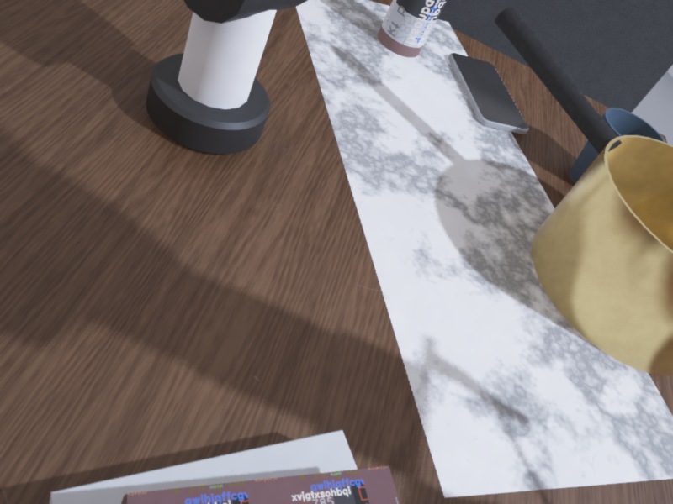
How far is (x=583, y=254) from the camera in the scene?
54.5cm

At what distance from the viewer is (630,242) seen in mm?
506

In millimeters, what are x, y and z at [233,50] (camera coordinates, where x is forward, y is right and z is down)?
(490, -80, -156)

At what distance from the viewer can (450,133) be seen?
0.712 m

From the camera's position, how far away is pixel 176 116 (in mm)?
513

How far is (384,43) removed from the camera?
0.790 metres

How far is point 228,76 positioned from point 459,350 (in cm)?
28.6

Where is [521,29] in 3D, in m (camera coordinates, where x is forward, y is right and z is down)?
(0.614, 0.180, -0.216)

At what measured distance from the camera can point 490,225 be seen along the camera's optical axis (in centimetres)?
62.3

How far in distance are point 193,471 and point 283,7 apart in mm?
345

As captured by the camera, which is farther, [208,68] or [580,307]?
[580,307]

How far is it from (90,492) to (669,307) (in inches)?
17.38

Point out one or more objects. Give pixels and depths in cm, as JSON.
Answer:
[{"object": "phone", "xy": [487, 94], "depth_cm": 79.2}]

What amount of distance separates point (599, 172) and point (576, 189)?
3.6cm

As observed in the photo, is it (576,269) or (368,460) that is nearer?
(368,460)

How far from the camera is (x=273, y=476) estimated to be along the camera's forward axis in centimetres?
33.8

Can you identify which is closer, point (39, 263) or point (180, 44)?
point (39, 263)

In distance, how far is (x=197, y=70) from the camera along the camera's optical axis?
0.507 metres
